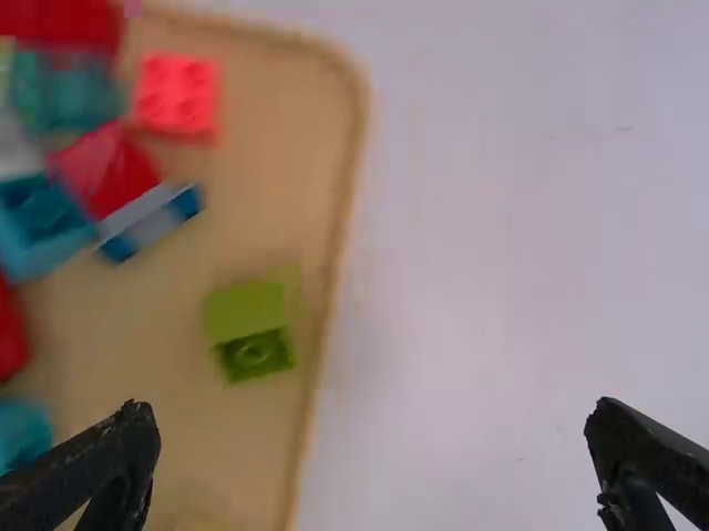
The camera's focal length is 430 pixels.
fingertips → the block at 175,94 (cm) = 16.8
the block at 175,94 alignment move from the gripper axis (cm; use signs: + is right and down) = [-8.3, -5.9]
